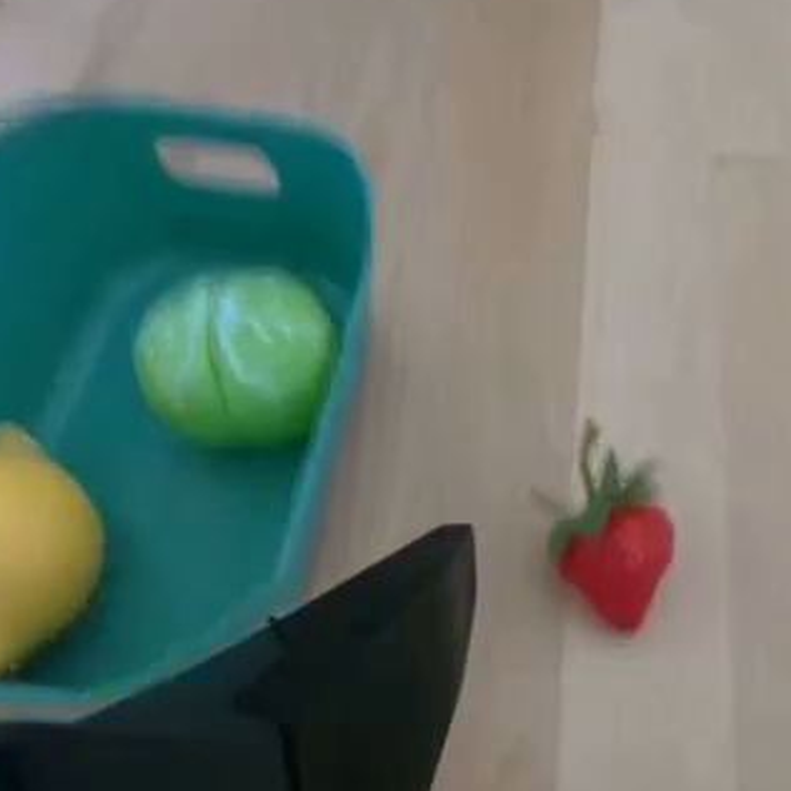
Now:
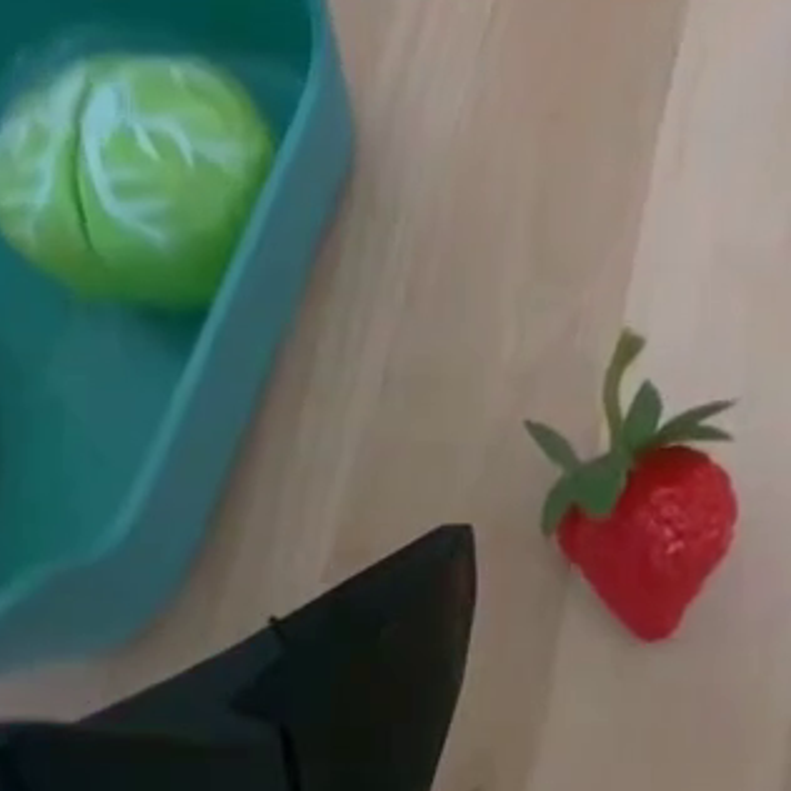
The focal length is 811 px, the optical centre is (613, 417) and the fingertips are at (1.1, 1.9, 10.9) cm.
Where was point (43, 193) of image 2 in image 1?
[186, 369]
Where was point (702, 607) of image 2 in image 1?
[659, 603]
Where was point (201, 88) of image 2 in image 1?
[289, 289]
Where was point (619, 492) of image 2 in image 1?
[604, 521]
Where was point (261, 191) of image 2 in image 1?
[339, 356]
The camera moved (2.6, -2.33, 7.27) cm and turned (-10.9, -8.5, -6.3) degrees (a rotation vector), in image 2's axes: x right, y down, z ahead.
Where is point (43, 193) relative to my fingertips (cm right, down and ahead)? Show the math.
Same point in image 1: (186, 369)
Lens distortion: small
Without the rotation = (186, 369) rotated by (10.9, 8.5, 6.3) degrees = (334, 179)
Parallax in x = 334 - 43 = 291 px
Pixels from centre = 334 - 613 = -279 px
Depth = (focal length * move right - pixels from centre * move ahead) / parallax = (811 * 2.6 - (-279) * 7.27) / 291 = (2108.6 - (-2028.33)) / 291 = 4136.93 / 291 = 14.2 cm
Right of the camera = (x - centre x) * depth / focal length = (43 - 613) * 14.2 / 811 = -10.0 cm
Down from the camera = (y - centre y) * depth / focal length = (193 - 417) * 14.2 / 811 = -3.9 cm
Offset = (right, down, depth) - fingertips = (-10.0, -3.9, 14.2) - (1.1, 1.9, 10.9) = (-11.1, -5.8, 3.3) cm
Would closing now pinch that exact spot? no
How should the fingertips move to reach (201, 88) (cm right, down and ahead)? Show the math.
Same point in image 1: (289, 289)
Lens distortion: small
Without the rotation = (289, 289) rotated by (10.9, 8.5, 6.3) degrees = (433, 105)
Parallax in x = 433 - 201 = 232 px
Pixels from centre = 433 - 613 = -180 px
Depth = (focal length * move right - pixels from centre * move ahead) / parallax = (811 * 2.6 - (-180) * 7.27) / 232 = (2108.6 - (-1308.6)) / 232 = 3417.2 / 232 = 14.7 cm
Right of the camera = (x - centre x) * depth / focal length = (201 - 613) * 14.7 / 811 = -7.5 cm
Down from the camera = (y - centre y) * depth / focal length = (88 - 417) * 14.7 / 811 = -6.0 cm
Offset = (right, down, depth) - fingertips = (-7.5, -6.0, 14.7) - (1.1, 1.9, 10.9) = (-8.6, -7.9, 3.8) cm
Would closing now pinch that exact spot? no
